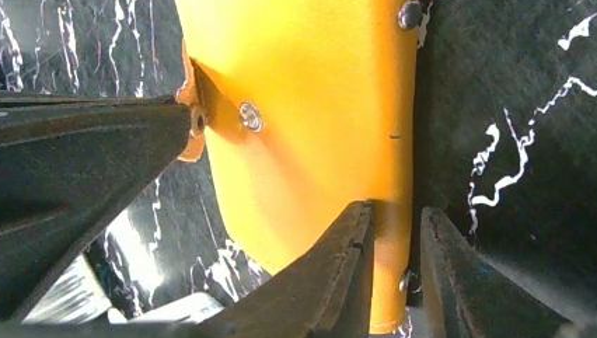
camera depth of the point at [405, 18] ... 12.2 centimetres.
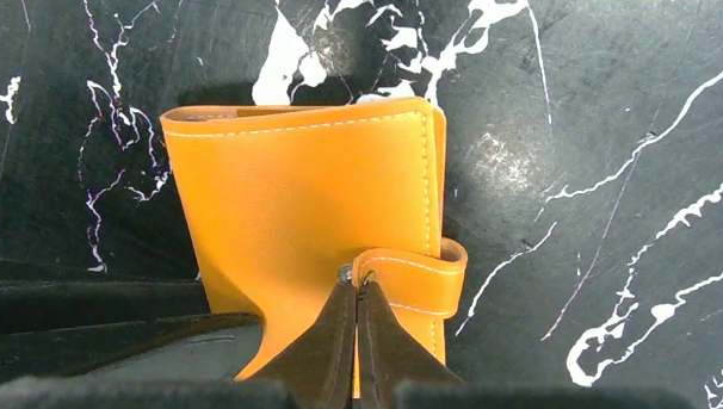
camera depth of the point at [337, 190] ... 14.0 centimetres.
